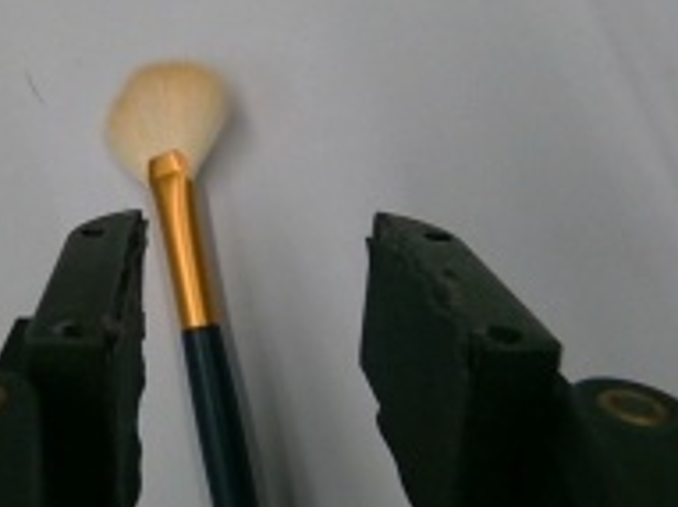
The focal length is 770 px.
farthest of the spot at (541, 349) and the spot at (534, 164) ... The spot at (534, 164).
farthest of the spot at (488, 303) and the handle located at (221, 430) ... The handle located at (221, 430).
farthest of the spot at (580, 86) and the spot at (637, 448) ... The spot at (580, 86).
the spot at (676, 374) camera range ... 6.0 inches.
lens-to-spot at (51, 239) distance ... 5.7 inches.
3D dist the spot at (51, 239) to the handle located at (221, 430) ... 2.0 inches.
